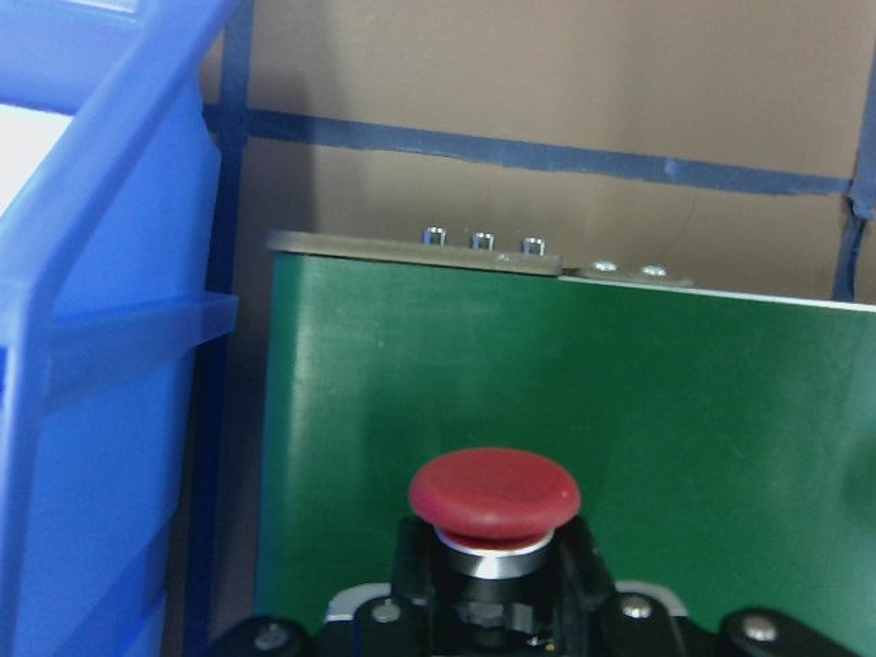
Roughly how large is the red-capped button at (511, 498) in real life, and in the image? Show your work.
True size ≈ 3.7 cm
Endpoints: (409, 498), (579, 498)
Apparent size = 579 - 409 = 170 px
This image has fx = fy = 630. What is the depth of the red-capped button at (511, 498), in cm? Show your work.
Depth = focal length · true size / apparent size = 630 · 3.7 / 170 = 13.7 cm
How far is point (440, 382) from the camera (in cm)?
17.6
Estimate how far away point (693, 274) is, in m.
0.251
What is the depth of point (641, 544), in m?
0.185
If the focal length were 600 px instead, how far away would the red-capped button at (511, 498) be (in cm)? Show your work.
Depth = focal length · true size / apparent size = 600 · 3.7 / 170 = 13.1 cm
